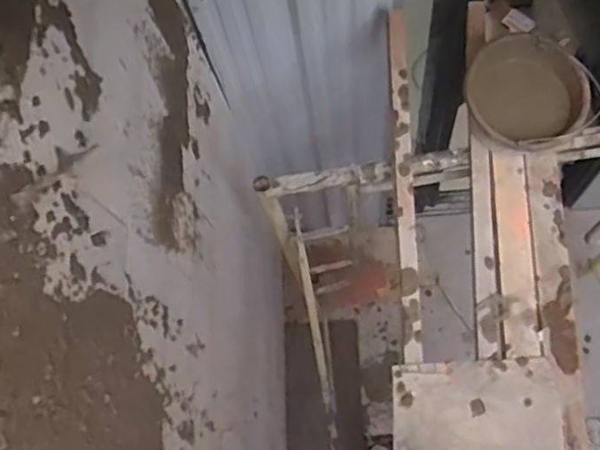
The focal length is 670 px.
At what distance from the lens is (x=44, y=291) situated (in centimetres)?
82.2

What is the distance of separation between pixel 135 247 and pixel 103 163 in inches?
6.96

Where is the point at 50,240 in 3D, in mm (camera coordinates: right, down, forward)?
(-291, 18, 841)

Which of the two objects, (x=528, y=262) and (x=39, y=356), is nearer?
(x=39, y=356)

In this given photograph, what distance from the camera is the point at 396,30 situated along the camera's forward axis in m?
1.493

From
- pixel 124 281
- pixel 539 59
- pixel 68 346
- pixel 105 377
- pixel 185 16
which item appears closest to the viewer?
pixel 68 346

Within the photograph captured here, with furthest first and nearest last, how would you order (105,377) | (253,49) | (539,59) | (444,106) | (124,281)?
(444,106) → (253,49) → (539,59) → (124,281) → (105,377)

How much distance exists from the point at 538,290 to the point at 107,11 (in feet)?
3.081

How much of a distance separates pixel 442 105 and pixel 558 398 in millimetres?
1296

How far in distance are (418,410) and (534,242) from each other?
413 millimetres

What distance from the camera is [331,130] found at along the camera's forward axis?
7.517ft

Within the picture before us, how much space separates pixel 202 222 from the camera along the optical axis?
1.646 m

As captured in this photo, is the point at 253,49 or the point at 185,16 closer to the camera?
the point at 185,16

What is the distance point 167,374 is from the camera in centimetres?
128.7

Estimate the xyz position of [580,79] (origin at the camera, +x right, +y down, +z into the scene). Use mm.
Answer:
(569, -296, 1286)

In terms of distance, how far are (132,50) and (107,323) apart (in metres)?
0.484

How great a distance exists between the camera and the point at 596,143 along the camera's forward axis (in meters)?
1.462

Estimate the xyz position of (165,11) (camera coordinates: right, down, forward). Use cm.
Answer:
(-27.5, -44.5, 143.0)

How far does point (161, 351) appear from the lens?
1.257 m

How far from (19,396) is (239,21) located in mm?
1179

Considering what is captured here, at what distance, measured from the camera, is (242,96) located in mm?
2055

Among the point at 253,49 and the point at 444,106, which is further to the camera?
the point at 444,106

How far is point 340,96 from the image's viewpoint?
2.083 m
